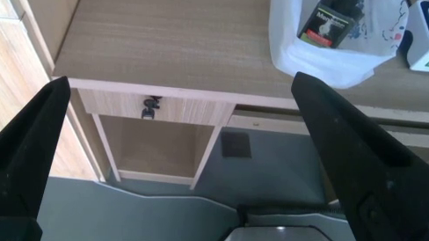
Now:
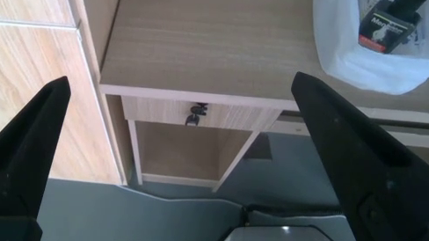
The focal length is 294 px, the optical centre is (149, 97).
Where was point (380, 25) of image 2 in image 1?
[324, 20]
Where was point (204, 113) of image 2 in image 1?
[157, 106]
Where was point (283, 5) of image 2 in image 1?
[242, 1]
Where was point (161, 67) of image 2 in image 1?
[114, 60]
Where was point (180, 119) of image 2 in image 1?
[137, 112]
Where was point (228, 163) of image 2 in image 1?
[199, 159]
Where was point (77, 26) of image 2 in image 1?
[20, 18]
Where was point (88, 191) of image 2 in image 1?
[66, 187]
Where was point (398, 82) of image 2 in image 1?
[340, 76]
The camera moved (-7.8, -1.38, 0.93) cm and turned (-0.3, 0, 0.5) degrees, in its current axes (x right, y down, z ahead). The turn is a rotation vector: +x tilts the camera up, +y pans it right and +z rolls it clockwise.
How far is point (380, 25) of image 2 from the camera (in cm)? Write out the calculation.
Match in image 1: (324, 20)
Lens distortion: too large to triangulate
Depth by eye ≈ 42.7 cm
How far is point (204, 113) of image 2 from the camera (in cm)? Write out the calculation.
Match in image 1: (157, 106)
Lens distortion: small
Corrected for the turn = (157, 106) rotated by (0.3, 0, -0.5) degrees = (157, 104)
Parallax in x = 157 - 204 = -47 px
Pixels from centre = 157 - 149 = 8 px
Depth = (focal length × move right - pixels from centre × move ahead) / parallax = (294 × (-7.8) - 8 × 0.93) / (-47) = (-2293.2 - 7.44) / (-47) = -2300.64 / (-47) = 48.9 cm
